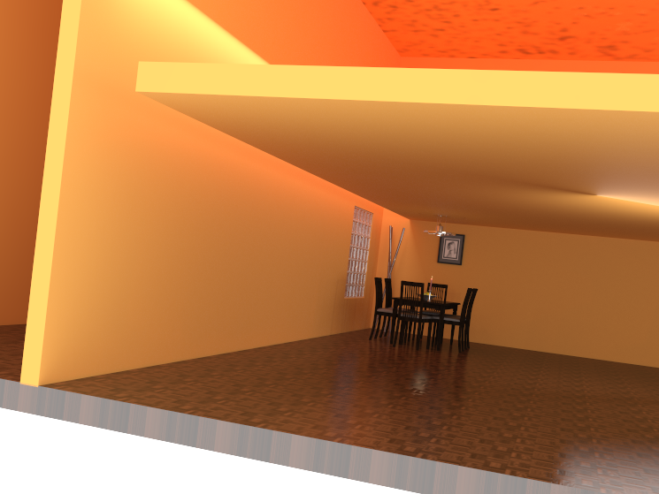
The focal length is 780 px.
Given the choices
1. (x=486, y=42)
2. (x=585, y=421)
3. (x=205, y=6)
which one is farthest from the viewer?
(x=486, y=42)

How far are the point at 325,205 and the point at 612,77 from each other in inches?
228

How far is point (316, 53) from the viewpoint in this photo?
8.42 meters

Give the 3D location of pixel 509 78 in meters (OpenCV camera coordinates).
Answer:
(0.84, -0.79, 3.76)

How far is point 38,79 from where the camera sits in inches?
283

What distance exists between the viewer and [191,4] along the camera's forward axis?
5709 mm

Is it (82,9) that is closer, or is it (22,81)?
(82,9)

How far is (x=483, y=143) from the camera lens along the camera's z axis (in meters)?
4.81

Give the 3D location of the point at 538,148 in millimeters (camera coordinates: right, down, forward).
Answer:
(1246, -591, 4765)

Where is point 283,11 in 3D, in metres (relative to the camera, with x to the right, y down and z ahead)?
(-0.44, -2.22, 7.42)

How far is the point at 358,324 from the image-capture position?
11.4m

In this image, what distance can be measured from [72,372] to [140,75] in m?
1.84

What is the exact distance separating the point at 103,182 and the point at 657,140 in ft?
10.5

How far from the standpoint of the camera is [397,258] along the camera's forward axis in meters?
12.0

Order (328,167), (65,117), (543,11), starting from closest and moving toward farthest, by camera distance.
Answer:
(65,117)
(328,167)
(543,11)

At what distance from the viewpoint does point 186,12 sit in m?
5.64

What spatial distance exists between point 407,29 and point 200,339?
613 cm

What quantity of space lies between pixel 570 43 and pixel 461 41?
4.77 ft

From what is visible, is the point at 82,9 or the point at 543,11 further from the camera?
the point at 543,11

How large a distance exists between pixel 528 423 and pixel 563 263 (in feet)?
21.6

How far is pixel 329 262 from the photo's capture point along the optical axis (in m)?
9.65

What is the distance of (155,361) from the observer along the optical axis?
570 cm

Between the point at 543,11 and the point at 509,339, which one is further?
the point at 509,339
